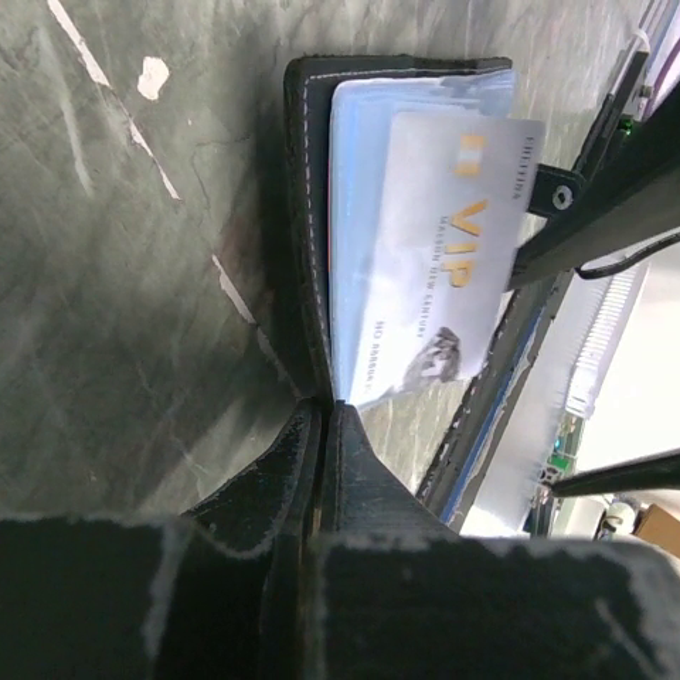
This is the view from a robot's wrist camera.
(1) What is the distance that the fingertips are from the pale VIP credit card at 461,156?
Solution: approx 7.5 cm
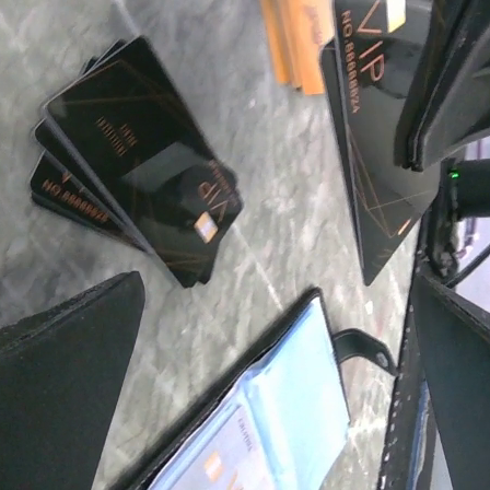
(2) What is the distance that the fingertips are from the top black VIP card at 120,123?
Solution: approx 8.1 cm
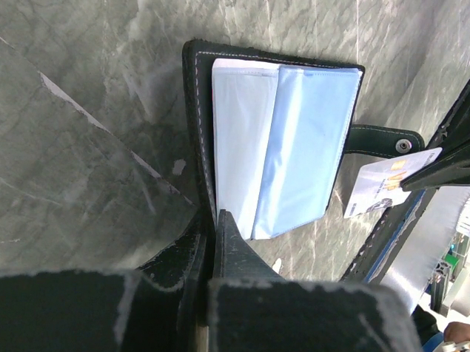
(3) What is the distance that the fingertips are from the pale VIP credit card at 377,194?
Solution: approx 15.5 cm
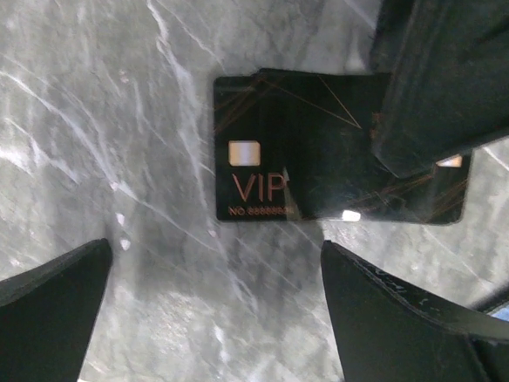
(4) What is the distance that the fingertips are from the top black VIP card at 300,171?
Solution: approx 4.5 cm
